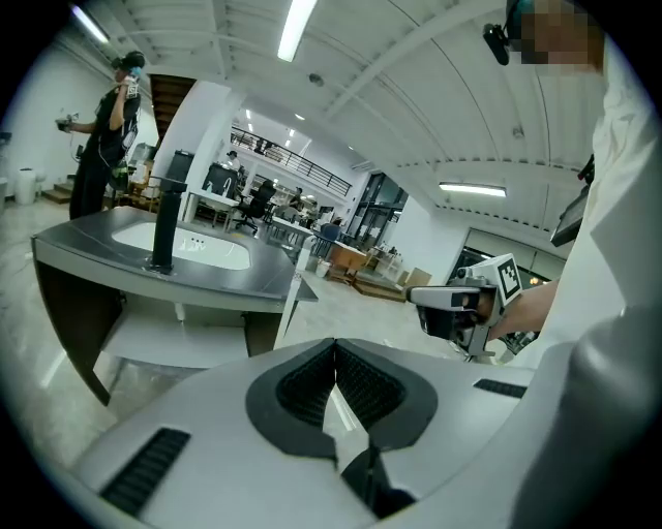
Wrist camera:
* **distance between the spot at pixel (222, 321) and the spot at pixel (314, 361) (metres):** 0.96
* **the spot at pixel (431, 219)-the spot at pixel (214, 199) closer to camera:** spot at pixel (214, 199)
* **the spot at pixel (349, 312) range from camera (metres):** 2.12
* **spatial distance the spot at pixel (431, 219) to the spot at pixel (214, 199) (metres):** 4.92
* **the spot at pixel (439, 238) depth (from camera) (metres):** 3.69
